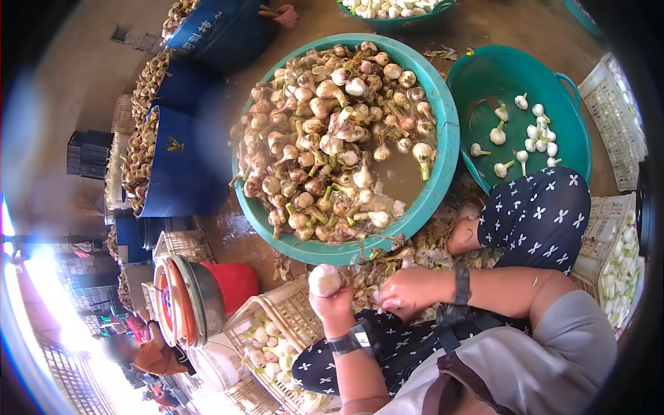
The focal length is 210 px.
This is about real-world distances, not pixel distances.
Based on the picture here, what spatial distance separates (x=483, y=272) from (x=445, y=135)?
13.13 inches

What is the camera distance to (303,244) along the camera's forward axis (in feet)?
2.148

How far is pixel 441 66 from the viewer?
0.603 m

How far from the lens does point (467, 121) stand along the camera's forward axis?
1.829 feet

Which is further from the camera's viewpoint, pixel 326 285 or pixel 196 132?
pixel 196 132

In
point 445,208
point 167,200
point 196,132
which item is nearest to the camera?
point 445,208

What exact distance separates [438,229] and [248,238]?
0.851 metres

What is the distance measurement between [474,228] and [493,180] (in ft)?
0.812

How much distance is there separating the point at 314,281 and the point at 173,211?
1015 mm

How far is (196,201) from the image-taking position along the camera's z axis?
115.8 centimetres

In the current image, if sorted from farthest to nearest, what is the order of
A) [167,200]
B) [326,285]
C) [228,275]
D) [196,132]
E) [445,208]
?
[196,132]
[167,200]
[228,275]
[445,208]
[326,285]

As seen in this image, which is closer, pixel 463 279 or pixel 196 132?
pixel 463 279

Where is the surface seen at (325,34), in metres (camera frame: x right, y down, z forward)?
(-0.014, -0.912, 0.820)

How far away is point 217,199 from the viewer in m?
1.379

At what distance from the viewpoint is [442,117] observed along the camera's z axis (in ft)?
1.439

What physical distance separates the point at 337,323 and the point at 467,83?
770 millimetres

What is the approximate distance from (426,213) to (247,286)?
2.548 ft

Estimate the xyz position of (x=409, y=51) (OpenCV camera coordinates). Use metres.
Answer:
(0.234, -0.456, 0.453)

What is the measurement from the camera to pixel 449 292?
26.9 centimetres

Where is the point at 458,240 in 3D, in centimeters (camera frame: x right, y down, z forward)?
(34.8, 8.2, 49.1)

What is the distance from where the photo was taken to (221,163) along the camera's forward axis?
132.9cm

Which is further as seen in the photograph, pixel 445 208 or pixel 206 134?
pixel 206 134

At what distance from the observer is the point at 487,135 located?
1.774 ft
